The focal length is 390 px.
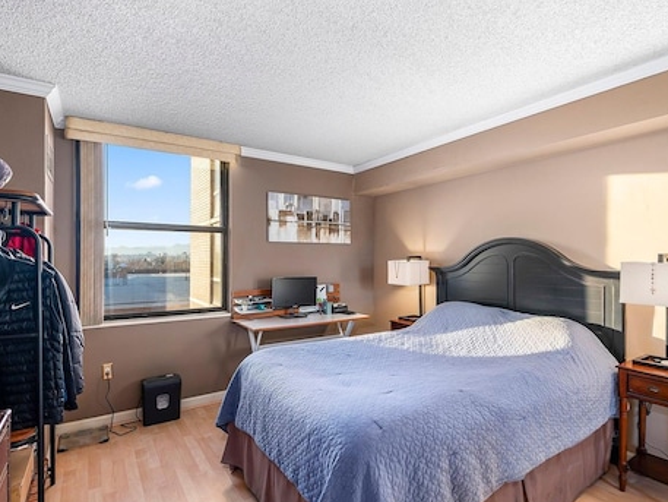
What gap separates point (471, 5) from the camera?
1.76 m

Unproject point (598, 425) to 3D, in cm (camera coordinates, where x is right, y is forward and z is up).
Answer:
(153, 212, -101)

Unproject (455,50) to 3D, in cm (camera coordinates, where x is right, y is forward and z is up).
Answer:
(66, 213, 107)

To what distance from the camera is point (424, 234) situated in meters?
4.19

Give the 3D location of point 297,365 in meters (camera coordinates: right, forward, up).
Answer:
(-0.20, 2.29, -0.67)

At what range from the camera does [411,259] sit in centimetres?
400

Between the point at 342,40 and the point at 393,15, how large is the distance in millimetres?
313

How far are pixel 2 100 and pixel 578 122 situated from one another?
11.8 feet

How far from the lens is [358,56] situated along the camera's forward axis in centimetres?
222

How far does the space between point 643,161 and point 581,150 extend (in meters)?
0.42

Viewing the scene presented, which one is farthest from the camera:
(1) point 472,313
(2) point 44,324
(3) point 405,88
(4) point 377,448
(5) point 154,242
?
(5) point 154,242

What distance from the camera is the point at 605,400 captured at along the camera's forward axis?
2.19 metres

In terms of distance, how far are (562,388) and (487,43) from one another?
1.86 metres

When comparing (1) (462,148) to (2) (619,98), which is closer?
(2) (619,98)

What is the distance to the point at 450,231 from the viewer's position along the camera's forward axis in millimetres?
3864

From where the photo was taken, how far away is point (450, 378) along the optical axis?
2.00 metres

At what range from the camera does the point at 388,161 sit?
13.9 feet

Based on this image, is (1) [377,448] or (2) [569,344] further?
(2) [569,344]

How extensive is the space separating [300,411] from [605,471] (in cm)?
206

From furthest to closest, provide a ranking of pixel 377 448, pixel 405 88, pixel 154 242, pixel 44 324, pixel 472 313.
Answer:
1. pixel 154 242
2. pixel 472 313
3. pixel 405 88
4. pixel 44 324
5. pixel 377 448

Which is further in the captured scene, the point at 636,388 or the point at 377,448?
the point at 636,388

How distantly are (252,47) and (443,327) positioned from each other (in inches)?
91.6

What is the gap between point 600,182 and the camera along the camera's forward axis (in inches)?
105
